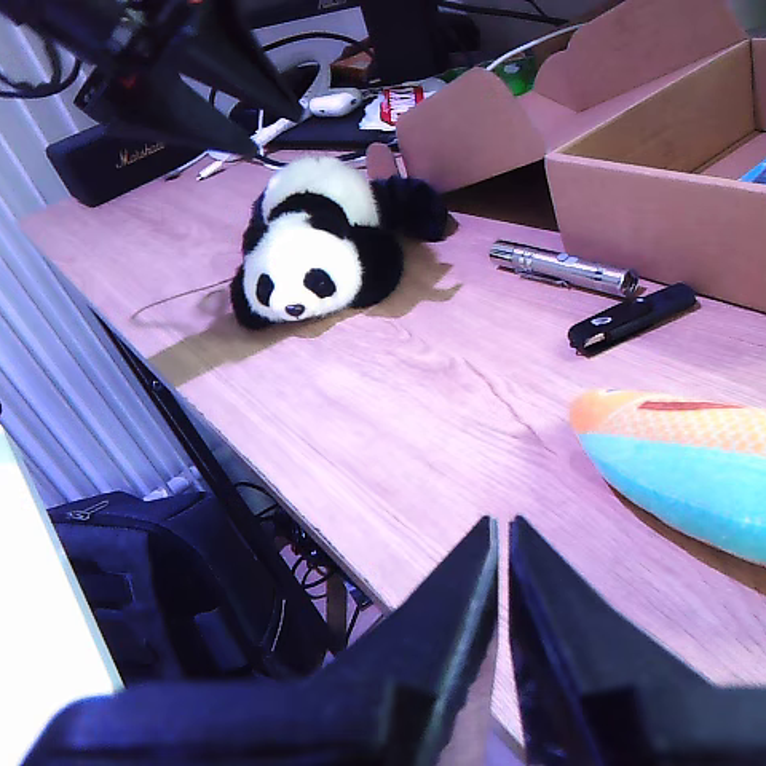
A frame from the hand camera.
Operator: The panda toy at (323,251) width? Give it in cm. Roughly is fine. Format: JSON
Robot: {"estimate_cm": 11}
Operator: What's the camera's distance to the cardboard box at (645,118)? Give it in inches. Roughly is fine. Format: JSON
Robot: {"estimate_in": 19}
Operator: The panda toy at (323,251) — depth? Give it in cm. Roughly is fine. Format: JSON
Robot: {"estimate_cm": 47}
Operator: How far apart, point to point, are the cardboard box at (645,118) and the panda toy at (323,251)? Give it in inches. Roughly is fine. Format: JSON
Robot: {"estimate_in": 9}
